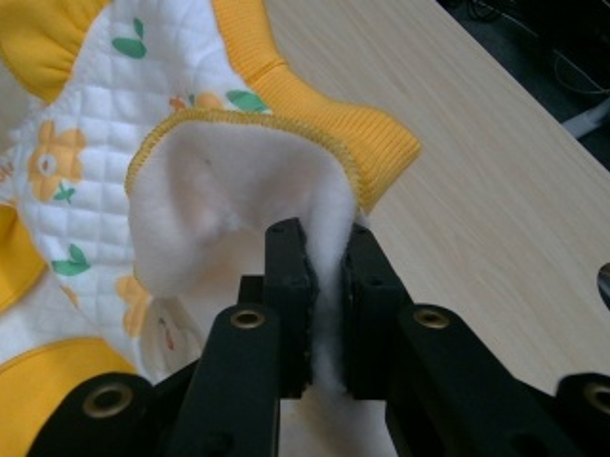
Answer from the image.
Say the depth of pixel (340,332). Roughly is fine. about 8 centimetres
Which one is deeper in the image, the garment located at (239,191) or pixel (86,23)? pixel (86,23)
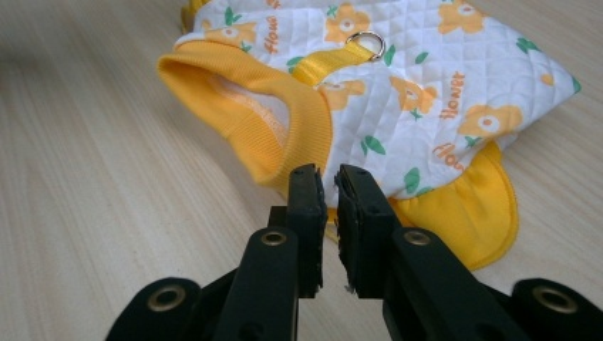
Say the depth of pixel (565,83). Roughly is fine. about 15 centimetres
Which one is deeper in the image, pixel (535,20) or pixel (172,205)? pixel (535,20)
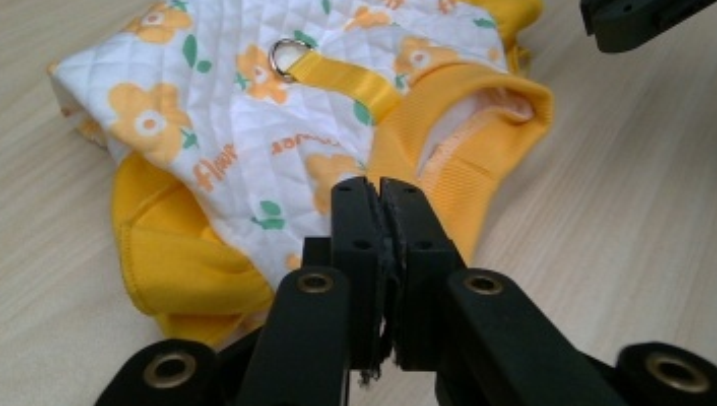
Say the depth of pixel (657,118). Roughly is fine. about 26 centimetres
Which one is deeper in the image, pixel (675,72) or pixel (431,212)? pixel (675,72)
